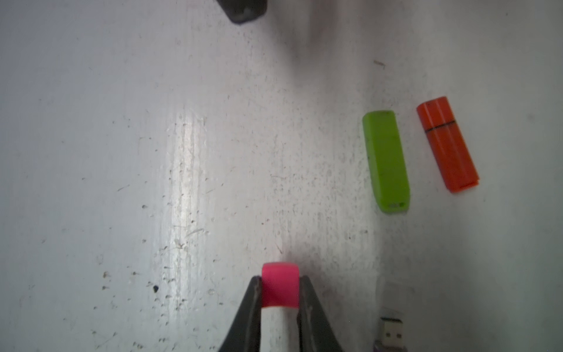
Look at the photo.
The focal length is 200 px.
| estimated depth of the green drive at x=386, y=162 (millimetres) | 119 |
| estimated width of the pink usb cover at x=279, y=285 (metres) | 0.017 |
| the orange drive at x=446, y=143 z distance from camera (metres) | 0.122 |
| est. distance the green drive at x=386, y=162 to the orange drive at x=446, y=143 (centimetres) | 4.0 |
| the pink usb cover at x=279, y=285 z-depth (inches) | 3.6 |
